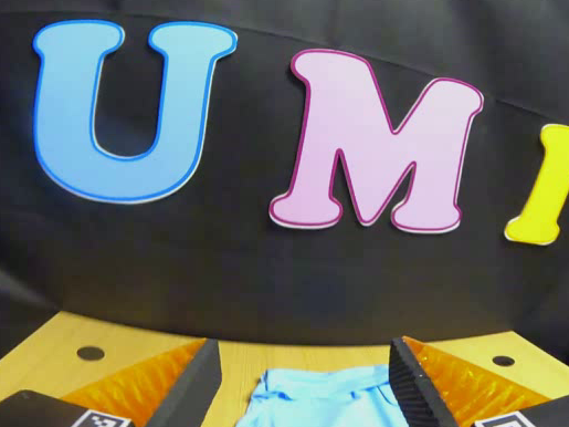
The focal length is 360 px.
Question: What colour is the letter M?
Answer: The M is pink with a darker outline.

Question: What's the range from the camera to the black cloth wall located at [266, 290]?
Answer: 62.2 cm

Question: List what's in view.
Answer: Large letters, black backdrop, wooden table, light blue cloth, gripper fingers

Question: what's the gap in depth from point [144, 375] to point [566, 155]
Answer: 44.6 cm

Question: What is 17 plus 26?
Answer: 43

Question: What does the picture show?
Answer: A gripper reaches over a wooden table towards a crumpled light blue cloth, with big colourful letters on a black backdrop behind it.

